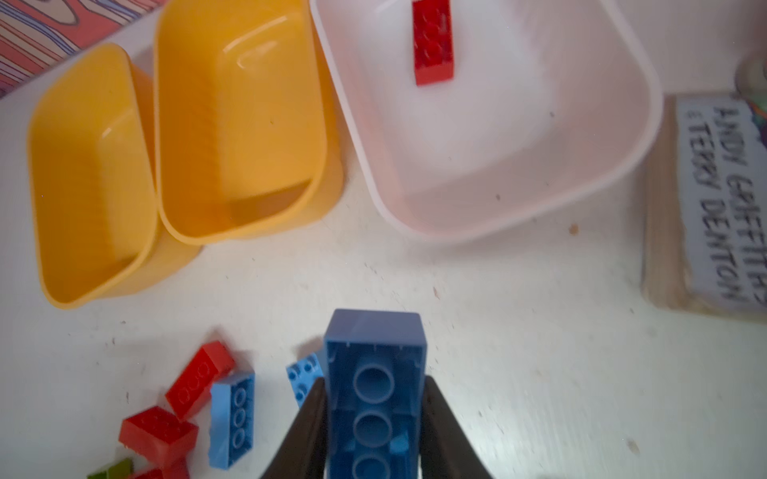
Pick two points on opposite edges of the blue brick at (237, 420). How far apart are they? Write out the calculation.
True size ≈ 3.8 cm
Opposite edges: (211, 419), (253, 421)
Size in pixels = √((253 - 211)² + (421 - 419)²) = 42 px
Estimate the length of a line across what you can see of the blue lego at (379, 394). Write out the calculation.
True size ≈ 2.8 cm
Opposite edges: (327, 394), (422, 394)
Size in pixels = 422 - 327 = 95 px
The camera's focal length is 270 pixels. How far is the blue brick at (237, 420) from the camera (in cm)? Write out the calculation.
Distance from the camera = focal length × true size / size in pixels = 270 × 3.8 / 42 = 24.4 cm
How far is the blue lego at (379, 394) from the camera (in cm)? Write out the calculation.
Distance from the camera = focal length × true size / size in pixels = 270 × 2.8 / 95 = 8.0 cm
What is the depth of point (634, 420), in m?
0.176
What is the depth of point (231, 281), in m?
0.280
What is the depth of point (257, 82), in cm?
29.4
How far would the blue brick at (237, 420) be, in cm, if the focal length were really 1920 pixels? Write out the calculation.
Distance from the camera = focal length × true size / size in pixels = 1920 × 3.8 / 42 = 173.7 cm
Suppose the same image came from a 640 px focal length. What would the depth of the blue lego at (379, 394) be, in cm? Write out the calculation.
Distance from the camera = focal length × true size / size in pixels = 640 × 2.8 / 95 = 18.9 cm
